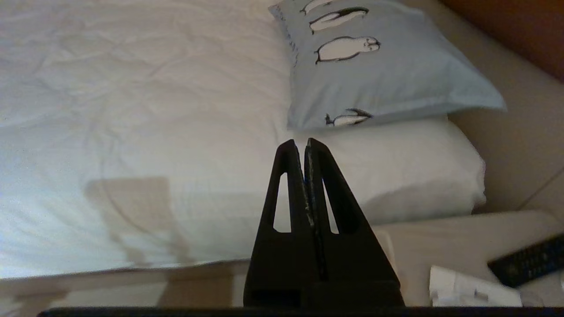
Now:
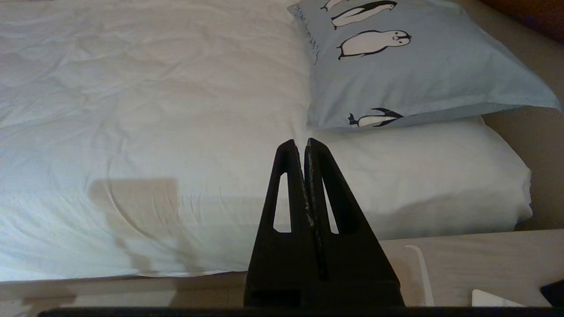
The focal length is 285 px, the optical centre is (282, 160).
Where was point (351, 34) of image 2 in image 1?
[327, 39]
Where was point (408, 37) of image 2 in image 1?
[377, 43]
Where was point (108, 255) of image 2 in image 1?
[103, 250]
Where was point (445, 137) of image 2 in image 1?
[412, 134]
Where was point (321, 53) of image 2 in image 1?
[300, 57]
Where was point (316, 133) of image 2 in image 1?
[297, 132]
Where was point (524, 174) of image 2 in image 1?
[478, 165]
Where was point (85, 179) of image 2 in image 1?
[80, 179]
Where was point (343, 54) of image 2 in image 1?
[319, 59]
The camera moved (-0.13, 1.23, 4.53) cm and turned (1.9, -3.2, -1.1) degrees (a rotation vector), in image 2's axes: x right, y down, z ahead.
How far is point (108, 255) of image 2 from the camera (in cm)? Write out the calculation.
In image 1: (103, 250)
Lens distortion: small
With the camera's turn undone = (103, 250) rotated by (-1.9, 3.2, 1.1) degrees = (121, 254)
Shift in x = 121 − 108 = 13 px
Pixels from centre = 121 − 282 = -161 px
Depth = (focal length × move right − pixels from centre × move ahead) ÷ shift = (285 × (-0.13) − (-161) × 4.53) ÷ 13 = (-37.05 − (-729.33)) ÷ 13 = 692.28 ÷ 13 = 53.3 cm
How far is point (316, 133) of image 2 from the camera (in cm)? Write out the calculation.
In image 1: (297, 132)
Lens distortion: small
With the camera's turn undone = (297, 132) rotated by (-1.9, 3.2, 1.1) degrees = (313, 142)
Shift in y = 142 − 133 = 9 px, too small to triangulate
Depth by eye ≈ 51.3 cm
